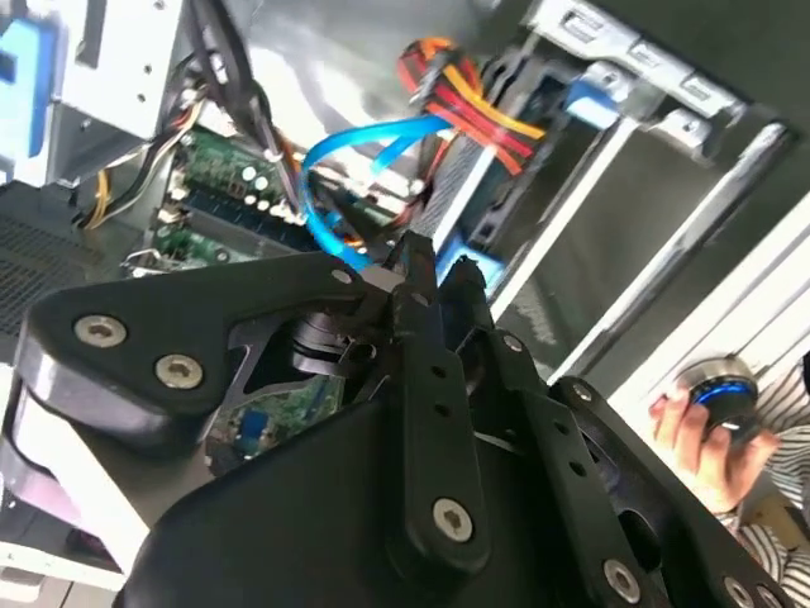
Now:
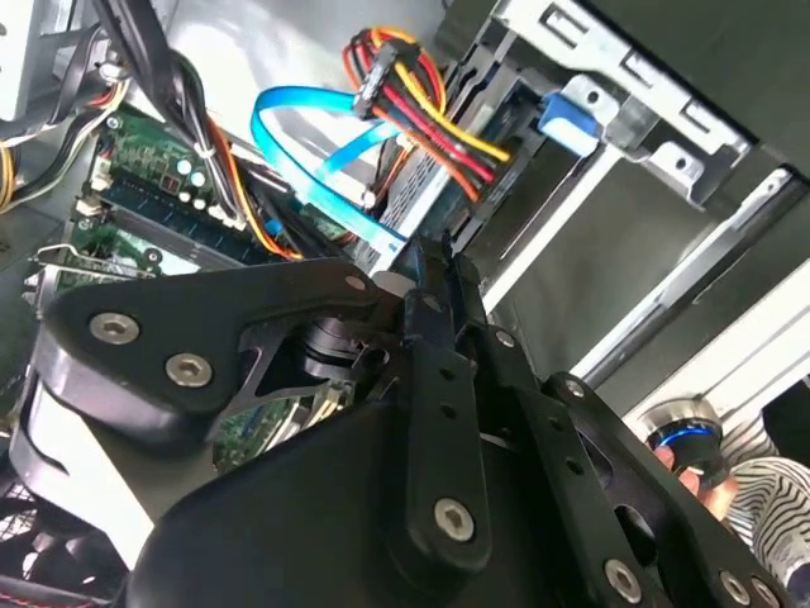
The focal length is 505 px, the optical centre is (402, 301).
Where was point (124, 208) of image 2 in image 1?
[203, 212]
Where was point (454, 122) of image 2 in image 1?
[495, 109]
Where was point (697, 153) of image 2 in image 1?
[701, 117]
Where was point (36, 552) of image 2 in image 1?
hidden
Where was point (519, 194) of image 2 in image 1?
[554, 163]
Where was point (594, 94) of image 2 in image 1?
[608, 77]
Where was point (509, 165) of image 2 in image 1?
[542, 141]
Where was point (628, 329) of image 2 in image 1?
[654, 273]
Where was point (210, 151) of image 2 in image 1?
[279, 156]
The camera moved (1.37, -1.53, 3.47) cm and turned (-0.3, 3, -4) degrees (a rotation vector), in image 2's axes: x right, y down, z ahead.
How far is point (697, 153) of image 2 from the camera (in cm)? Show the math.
In image 1: (701, 117)
Lens distortion: small
Without the rotation = (701, 117) rotated by (0.3, -3, 4) degrees = (679, 139)
Parallax in x = 679 - 697 = -18 px
Pixels from centre = 679 - 402 = 277 px
Depth = (focal length × move right - pixels from centre × move ahead) / parallax = (505 × 1.37 - 277 × 3.47) / (-18) = (691.85 - 961.19) / (-18) = -269.34 / (-18) = 15.0 cm
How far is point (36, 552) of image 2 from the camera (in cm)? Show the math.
In image 1: hidden, so can't triangulate
Depth ≈ 28.8 cm
